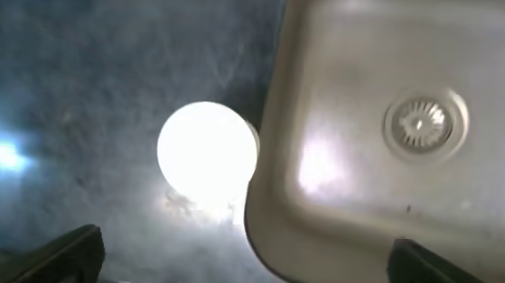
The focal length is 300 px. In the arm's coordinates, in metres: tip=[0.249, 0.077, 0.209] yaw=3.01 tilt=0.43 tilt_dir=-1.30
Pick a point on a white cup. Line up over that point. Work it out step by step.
White cup: pixel (208, 150)
Spot straight below the gripper: (290, 143)
Gap right in the picture ≈ -0.052 m
Gap up in the picture ≈ 0.016 m (measured parallel to the ground, though from here the point appears below the landing spot)
Picture right, in the arm's axes = (cos(yaw), sin(yaw)) = (cos(3.01), sin(3.01)) = (-0.991, 0.131)
Picture up, in the arm's axes = (-sin(yaw), cos(yaw)) = (-0.131, -0.991)
Move = gap right × picture right + gap up × picture up = -0.052 × (-0.991, 0.131) + 0.016 × (-0.131, -0.991) = (0.049, -0.023) m
Goal = tip + move = (0.249, 0.077) + (0.049, -0.023) = (0.298, 0.054) m
Distance to move = √(0.049² + (-0.023)²) = 0.054 m
Already lined up (within 0.02 m)? 0.054 ≥ 0.02, so no
